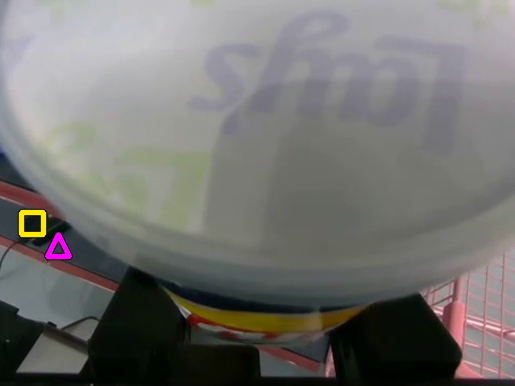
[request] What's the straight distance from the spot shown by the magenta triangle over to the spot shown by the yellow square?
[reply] approximately 11.0 cm
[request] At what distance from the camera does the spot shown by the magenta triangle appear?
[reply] approximately 107.1 cm
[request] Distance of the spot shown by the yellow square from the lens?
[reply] approximately 105.9 cm
